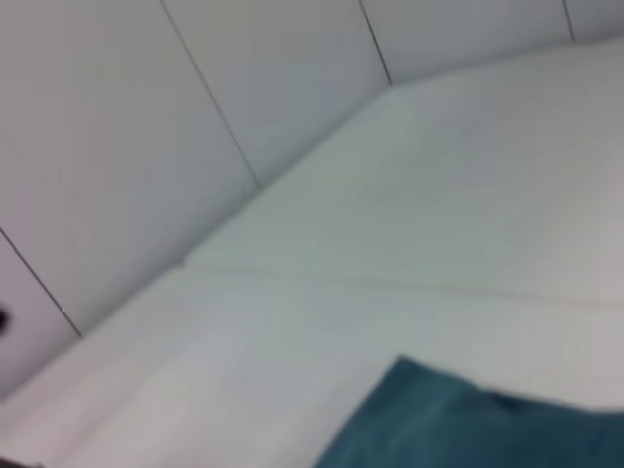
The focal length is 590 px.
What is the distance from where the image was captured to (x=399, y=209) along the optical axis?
2.361ft

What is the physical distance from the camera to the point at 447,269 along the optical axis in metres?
0.562

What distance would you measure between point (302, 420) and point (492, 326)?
168 millimetres

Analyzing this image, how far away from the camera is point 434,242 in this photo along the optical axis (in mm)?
615

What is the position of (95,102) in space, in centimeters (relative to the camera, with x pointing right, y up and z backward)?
(-32.5, 19.6, -86.9)

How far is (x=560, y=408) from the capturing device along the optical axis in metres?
0.366

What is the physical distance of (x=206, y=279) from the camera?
0.815 m

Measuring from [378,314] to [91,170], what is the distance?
536 mm

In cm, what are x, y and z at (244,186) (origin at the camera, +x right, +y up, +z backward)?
(-13.0, 8.9, -104.4)

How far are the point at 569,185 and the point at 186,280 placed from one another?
1.703ft

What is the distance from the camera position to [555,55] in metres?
0.926

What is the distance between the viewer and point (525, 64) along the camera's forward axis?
3.116 ft

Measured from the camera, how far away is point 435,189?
721mm

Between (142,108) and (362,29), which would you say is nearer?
(142,108)

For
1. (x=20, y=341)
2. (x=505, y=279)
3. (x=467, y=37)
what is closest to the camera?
(x=505, y=279)

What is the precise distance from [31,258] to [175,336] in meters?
0.279

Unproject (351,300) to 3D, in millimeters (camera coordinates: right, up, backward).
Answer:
(34, -64, -592)

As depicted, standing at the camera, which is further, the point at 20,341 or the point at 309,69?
the point at 309,69

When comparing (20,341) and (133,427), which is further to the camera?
(20,341)

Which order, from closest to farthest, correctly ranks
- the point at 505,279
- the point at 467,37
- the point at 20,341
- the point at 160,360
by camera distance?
the point at 505,279 < the point at 160,360 < the point at 20,341 < the point at 467,37

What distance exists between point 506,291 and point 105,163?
0.636 metres

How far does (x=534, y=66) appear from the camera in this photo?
92.8cm

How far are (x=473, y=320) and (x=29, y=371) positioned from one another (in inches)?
25.68
